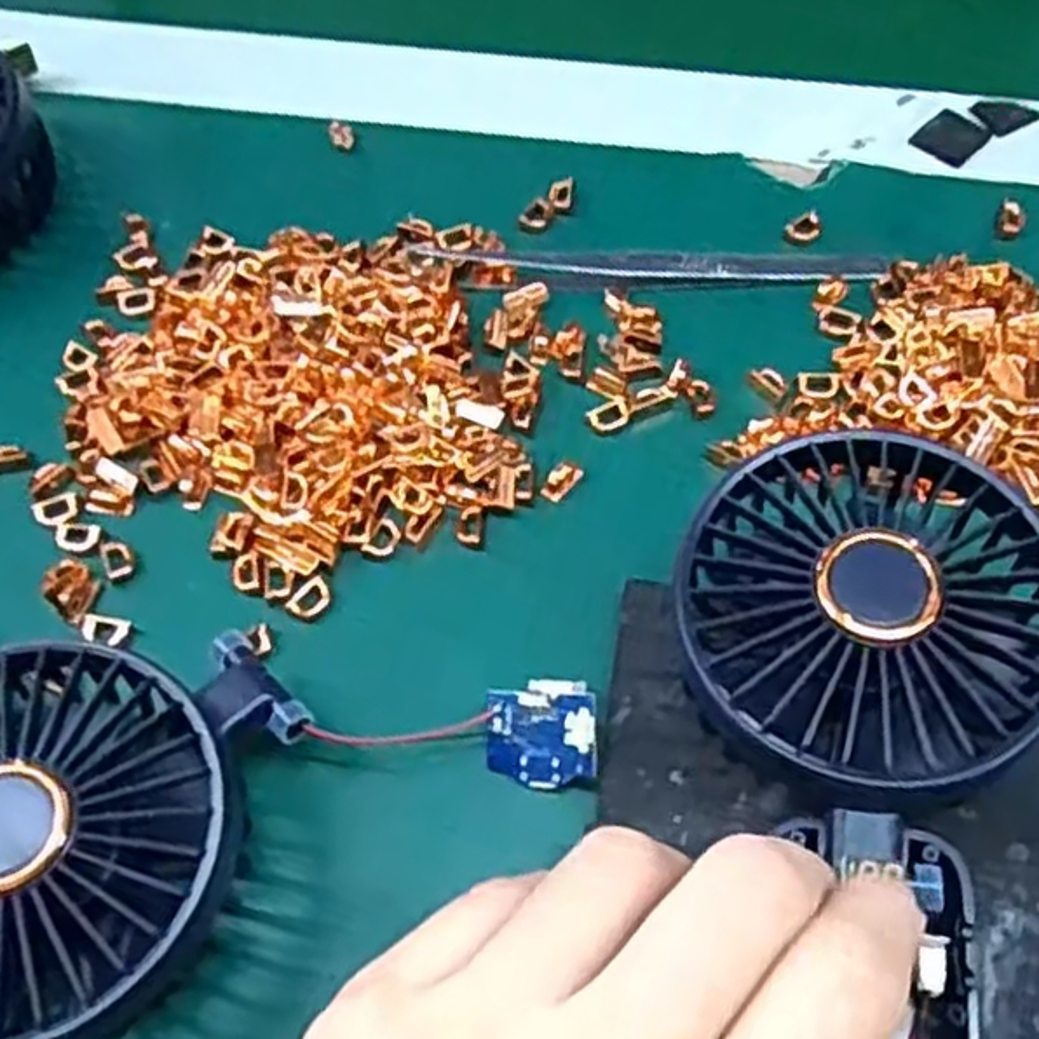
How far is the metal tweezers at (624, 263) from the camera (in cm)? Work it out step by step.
Edge pixels: (421, 255), (890, 266)
Physical size across the view ~ 15.2 cm
Size in the image = sqrt((890 - 421)**2 + (266 - 255)**2) = 469 px
Focal length ~ 1140 px
Distance from the camera = focal length * physical size / size in the image = 1140 * 15.2 / 469 = 36.9 cm
